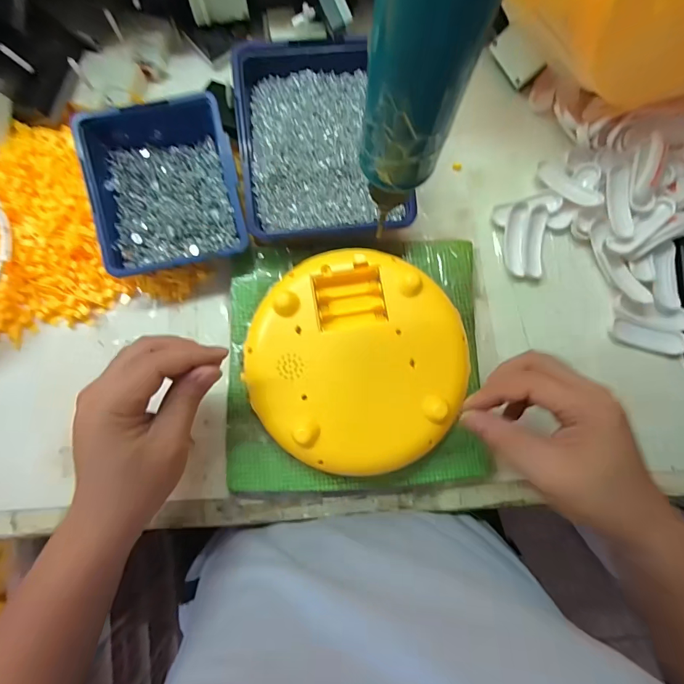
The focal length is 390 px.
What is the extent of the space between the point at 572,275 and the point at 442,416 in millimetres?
207

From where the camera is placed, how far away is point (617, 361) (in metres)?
0.365

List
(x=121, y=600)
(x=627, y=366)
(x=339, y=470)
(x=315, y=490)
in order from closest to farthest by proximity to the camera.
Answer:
(x=339, y=470) < (x=315, y=490) < (x=627, y=366) < (x=121, y=600)

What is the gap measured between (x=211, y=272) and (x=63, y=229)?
0.130 meters

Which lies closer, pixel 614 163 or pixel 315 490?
pixel 315 490

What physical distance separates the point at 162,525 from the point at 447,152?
1.453 ft

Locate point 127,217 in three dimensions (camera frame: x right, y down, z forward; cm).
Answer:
(-18.9, -10.9, 34.0)

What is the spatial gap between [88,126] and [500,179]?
0.379m

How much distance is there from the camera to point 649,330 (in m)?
0.366

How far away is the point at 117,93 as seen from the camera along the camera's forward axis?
377 millimetres

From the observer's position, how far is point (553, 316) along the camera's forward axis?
37.3 cm

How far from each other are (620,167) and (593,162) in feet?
0.078

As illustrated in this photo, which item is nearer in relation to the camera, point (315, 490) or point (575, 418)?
point (575, 418)

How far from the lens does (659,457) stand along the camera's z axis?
0.360 metres

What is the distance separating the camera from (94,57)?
37.9 cm

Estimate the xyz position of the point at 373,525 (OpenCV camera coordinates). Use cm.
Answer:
(2.6, 15.3, 32.2)

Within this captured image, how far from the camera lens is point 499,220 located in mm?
375

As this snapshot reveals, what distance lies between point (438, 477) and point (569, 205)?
0.940 feet

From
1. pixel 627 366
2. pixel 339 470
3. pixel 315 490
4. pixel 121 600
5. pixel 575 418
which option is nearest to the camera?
pixel 575 418

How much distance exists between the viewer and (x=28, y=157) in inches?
13.68

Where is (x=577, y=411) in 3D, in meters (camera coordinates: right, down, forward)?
(0.142, 0.042, 0.234)

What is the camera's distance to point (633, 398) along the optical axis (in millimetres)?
363

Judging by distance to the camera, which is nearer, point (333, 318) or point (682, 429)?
point (333, 318)
